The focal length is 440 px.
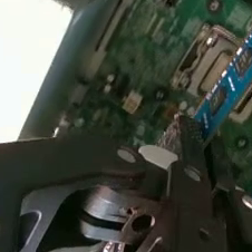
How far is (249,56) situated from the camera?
0.156 m

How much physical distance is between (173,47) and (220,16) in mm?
39

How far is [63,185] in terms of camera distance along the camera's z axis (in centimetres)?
9.8

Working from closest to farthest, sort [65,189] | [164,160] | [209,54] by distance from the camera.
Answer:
[65,189]
[164,160]
[209,54]

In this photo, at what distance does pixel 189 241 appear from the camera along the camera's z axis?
9.0 cm

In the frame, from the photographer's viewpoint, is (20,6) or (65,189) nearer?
(65,189)

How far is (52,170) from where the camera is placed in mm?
99

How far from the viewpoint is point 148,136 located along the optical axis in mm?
360

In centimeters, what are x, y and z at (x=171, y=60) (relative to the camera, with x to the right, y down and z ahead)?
(3.4, -4.7, 33.2)

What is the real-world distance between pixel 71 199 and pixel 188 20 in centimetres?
23.2

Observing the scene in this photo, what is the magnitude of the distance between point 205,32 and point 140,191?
218 mm

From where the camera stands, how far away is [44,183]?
0.094 metres

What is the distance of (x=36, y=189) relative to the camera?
0.091 metres

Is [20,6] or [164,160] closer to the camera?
[164,160]

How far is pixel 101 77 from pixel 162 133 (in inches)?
2.54

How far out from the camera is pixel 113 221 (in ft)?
0.383

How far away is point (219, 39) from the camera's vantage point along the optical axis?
315mm

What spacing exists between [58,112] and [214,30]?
4.90 inches

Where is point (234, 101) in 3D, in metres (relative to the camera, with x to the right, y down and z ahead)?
(0.039, -0.008, 0.157)

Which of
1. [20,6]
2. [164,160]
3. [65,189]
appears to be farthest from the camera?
[20,6]

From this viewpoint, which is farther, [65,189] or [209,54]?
[209,54]

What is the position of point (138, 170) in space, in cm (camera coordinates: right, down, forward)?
(0.4, 1.2, 12.1)
